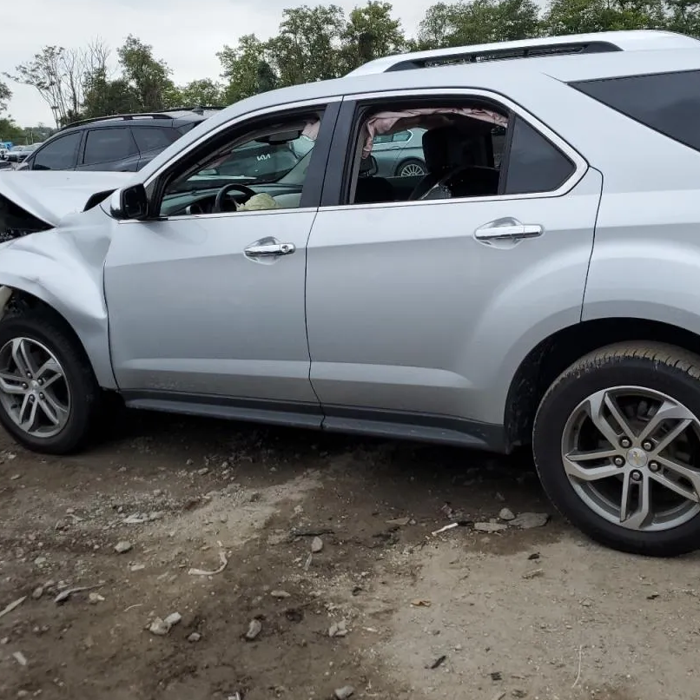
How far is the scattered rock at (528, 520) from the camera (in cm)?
349.2
